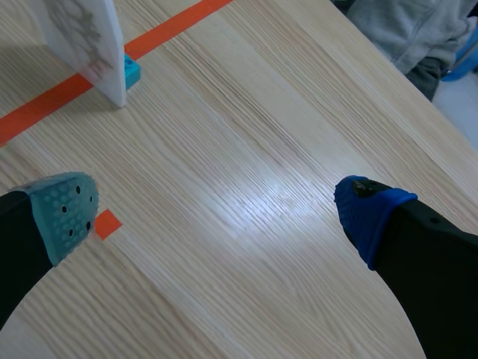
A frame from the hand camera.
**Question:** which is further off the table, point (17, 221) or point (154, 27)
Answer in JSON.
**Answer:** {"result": "point (17, 221)"}

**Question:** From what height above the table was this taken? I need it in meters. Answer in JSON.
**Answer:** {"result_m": 0.267}

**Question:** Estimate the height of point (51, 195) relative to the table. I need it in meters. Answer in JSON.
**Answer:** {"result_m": 0.169}

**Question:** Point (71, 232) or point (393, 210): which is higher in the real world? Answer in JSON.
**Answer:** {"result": "point (393, 210)"}

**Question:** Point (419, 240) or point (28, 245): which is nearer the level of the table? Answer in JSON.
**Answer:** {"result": "point (28, 245)"}

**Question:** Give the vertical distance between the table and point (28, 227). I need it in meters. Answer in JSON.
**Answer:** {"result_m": 0.172}

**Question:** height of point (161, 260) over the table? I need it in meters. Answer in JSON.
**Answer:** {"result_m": 0.000}

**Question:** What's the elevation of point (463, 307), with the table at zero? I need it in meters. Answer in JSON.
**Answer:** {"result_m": 0.215}

